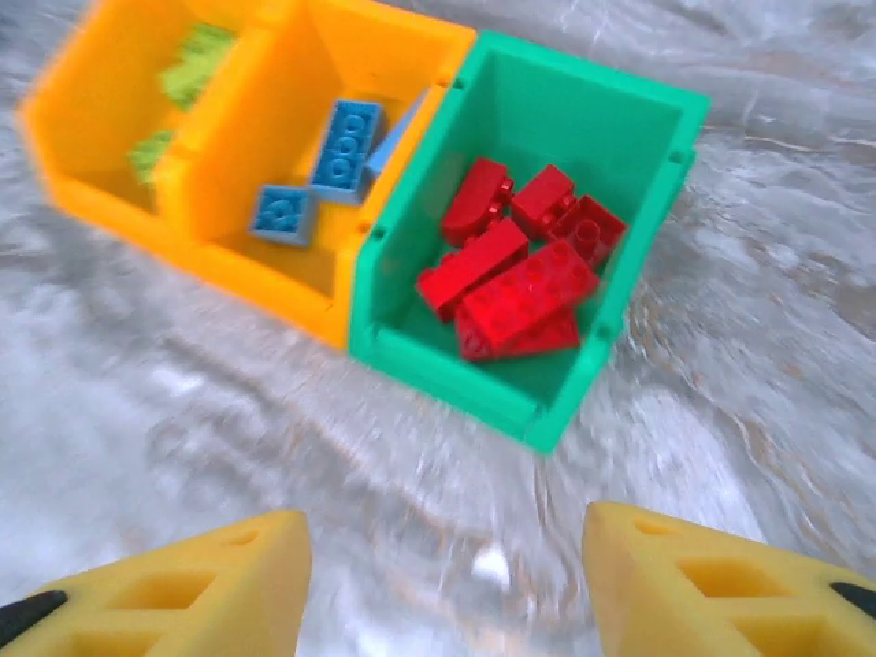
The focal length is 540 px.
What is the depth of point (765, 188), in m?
0.309
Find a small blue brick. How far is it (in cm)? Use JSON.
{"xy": [342, 181], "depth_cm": 33.1}
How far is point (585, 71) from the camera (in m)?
0.260
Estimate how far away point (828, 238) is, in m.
0.296
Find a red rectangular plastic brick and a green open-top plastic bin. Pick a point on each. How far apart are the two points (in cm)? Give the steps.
Red rectangular plastic brick: at (442, 286), depth ~ 29.0 cm
Green open-top plastic bin: at (527, 106), depth ~ 29.4 cm
Offset across the image ~ 11.1 cm
Depth offset = 29.4 - 29.0 = 0.4 cm
Straight-line distance = sqrt(offset across the image**2 + depth offset**2) = sqrt(11.1**2 + 0.4**2) = 11.1 cm
